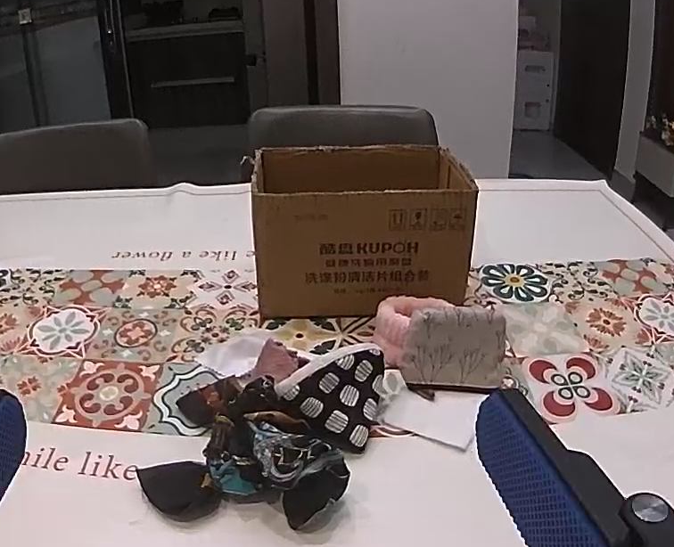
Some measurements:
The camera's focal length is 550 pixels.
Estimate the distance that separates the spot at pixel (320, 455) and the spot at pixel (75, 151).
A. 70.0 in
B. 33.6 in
B

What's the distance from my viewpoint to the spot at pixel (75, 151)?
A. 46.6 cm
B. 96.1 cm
B

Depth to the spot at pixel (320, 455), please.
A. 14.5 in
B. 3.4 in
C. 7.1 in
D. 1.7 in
A

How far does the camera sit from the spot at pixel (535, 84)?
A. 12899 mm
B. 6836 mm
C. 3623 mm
C

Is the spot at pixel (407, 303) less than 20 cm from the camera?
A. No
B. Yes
A

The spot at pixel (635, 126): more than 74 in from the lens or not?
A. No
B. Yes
B

